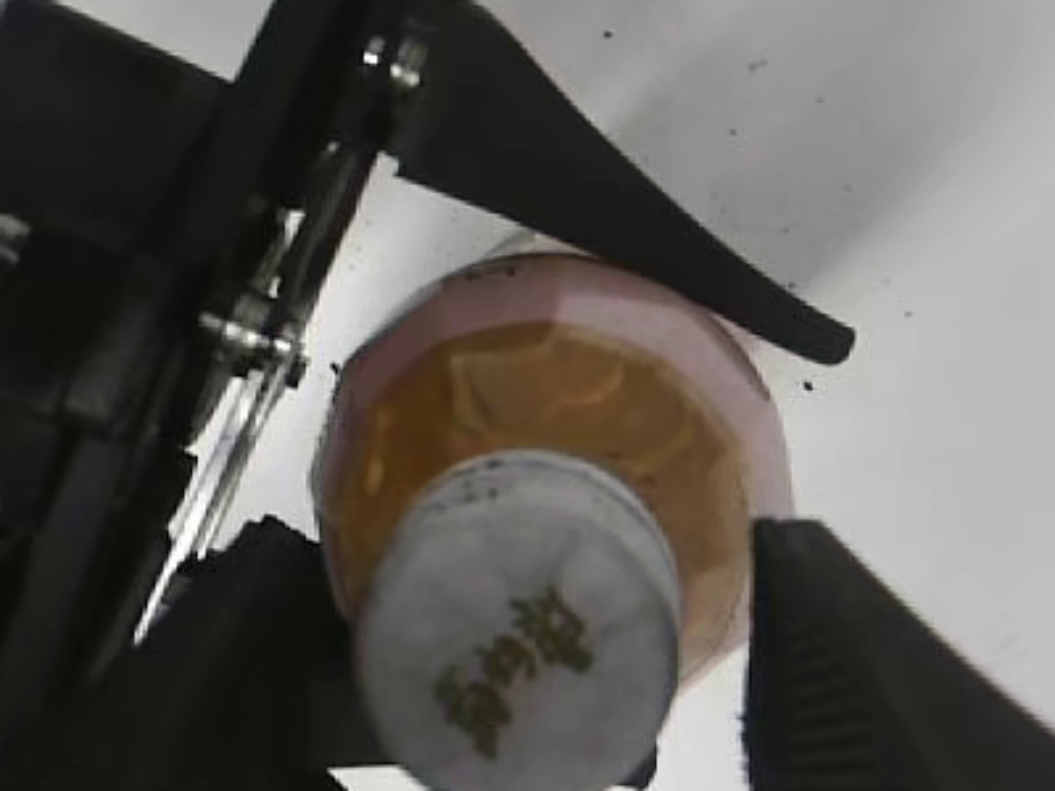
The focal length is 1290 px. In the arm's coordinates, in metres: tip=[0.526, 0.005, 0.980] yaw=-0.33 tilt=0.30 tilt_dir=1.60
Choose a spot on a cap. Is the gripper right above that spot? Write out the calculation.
Cap: at (518, 665)
Where the gripper would land: (529, 625)
Offset right in the image ≈ 0.001 m
Offset up in the image ≈ 0.001 m
Image right, in the arm's axes = (cos(yaw), sin(yaw)) = (cos(-0.33), sin(-0.33)) = (0.946, -0.324)
Image up, in the arm's axes = (-sin(yaw), cos(yaw)) = (0.324, 0.946)
Move = offset right × image right + offset up × image up = 0.001 × (0.946, -0.324) + 0.001 × (0.324, 0.946) = (0.001, 0.001) m
New position = tip + move = (0.526, 0.005) + (0.001, 0.001) = (0.527, 0.006) m
Distance to move = √(0.001² + 0.001²) = 0.001 m
Lined up (within 0.02 m)? 0.001 < 0.02, so yes
